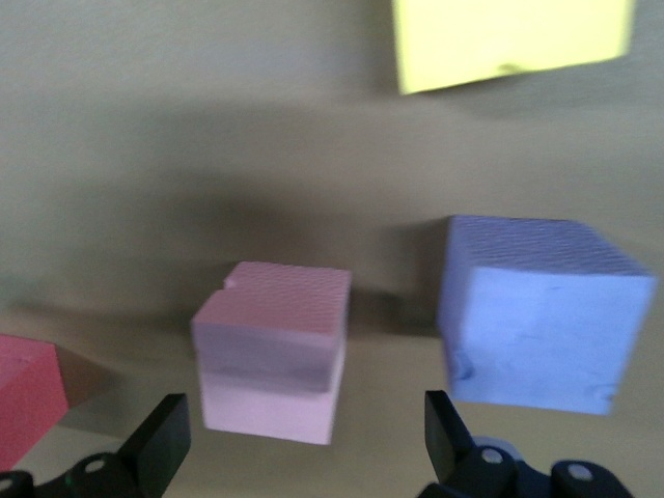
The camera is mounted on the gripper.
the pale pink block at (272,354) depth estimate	16.4 cm.
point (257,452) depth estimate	27.6 cm.
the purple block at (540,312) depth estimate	14.2 cm.
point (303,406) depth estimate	17.2 cm.
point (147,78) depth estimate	18.5 cm.
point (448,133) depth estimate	17.7 cm.
